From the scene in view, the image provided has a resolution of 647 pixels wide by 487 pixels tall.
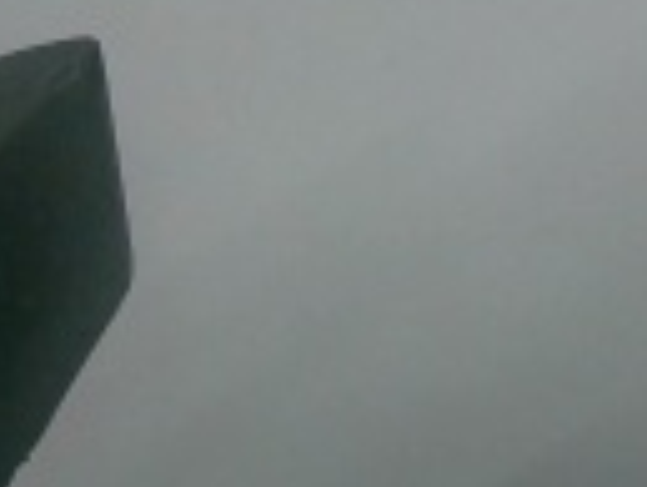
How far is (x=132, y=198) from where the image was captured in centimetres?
17.1

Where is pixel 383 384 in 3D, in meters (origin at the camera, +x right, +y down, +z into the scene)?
(0.008, 0.018, 0.144)

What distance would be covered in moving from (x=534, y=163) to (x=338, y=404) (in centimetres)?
4.4

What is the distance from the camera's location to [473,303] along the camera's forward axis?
0.146 metres

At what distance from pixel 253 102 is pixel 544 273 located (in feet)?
0.185

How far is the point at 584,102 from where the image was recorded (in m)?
0.159

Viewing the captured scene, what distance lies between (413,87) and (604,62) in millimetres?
30

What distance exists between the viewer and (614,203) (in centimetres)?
14.8

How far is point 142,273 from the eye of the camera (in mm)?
163

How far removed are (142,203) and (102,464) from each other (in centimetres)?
4.0

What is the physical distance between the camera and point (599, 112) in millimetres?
157

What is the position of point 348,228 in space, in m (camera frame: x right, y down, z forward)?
(0.004, -0.002, 0.158)

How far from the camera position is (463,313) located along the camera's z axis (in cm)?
14.6

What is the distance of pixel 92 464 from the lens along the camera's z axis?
0.150 m

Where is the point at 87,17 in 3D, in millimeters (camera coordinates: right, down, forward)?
(-40, -39, 193)

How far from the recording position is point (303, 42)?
17.8 cm

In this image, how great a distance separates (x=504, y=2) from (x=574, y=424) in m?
0.073
